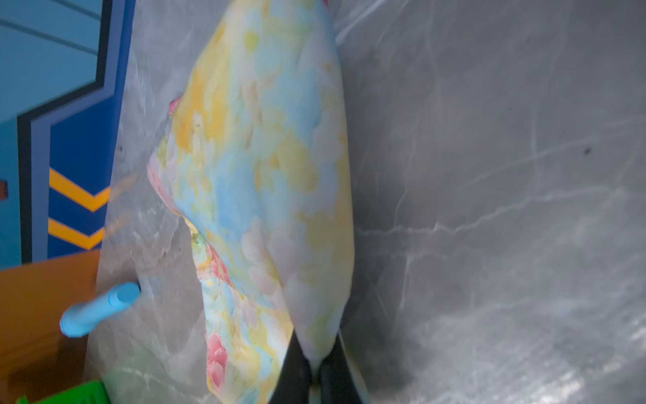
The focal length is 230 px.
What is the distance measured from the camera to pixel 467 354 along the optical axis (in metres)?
0.110

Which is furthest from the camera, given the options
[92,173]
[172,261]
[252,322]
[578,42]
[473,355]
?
[92,173]

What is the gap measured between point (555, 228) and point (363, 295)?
92mm

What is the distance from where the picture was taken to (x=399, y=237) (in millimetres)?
122

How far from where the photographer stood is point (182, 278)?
0.805 ft

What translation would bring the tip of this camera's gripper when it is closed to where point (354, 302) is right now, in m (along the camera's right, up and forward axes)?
(0.025, -0.011, 0.045)

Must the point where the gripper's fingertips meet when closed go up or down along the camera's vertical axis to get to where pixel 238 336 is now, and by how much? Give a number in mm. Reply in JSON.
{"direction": "down", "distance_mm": 44}

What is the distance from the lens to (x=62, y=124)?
0.960ft

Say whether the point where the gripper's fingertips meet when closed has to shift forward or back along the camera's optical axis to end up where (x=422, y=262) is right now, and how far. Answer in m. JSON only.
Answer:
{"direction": "forward", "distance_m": 0.023}

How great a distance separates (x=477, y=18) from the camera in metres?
0.097

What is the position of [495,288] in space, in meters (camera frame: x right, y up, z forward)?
(0.081, -0.039, 0.102)

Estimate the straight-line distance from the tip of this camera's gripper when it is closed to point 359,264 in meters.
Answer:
0.051

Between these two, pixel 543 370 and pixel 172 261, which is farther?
pixel 172 261

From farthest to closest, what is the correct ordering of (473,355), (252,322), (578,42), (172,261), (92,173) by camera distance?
(92,173), (172,261), (252,322), (473,355), (578,42)

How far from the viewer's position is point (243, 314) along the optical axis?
154 mm

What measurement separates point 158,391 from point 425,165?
0.419 meters

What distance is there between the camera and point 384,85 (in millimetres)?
119

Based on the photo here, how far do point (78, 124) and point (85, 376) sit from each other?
556mm

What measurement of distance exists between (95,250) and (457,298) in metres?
0.570

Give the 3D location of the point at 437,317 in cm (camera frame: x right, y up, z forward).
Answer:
(6.2, -5.8, 11.5)

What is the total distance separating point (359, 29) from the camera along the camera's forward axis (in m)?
0.123

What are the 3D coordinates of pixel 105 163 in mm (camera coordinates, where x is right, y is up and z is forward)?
(-326, 46, 351)

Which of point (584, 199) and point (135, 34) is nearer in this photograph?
point (584, 199)

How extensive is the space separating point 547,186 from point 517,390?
85mm

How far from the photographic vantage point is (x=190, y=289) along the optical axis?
9.41 inches

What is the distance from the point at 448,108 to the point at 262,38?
0.085 meters
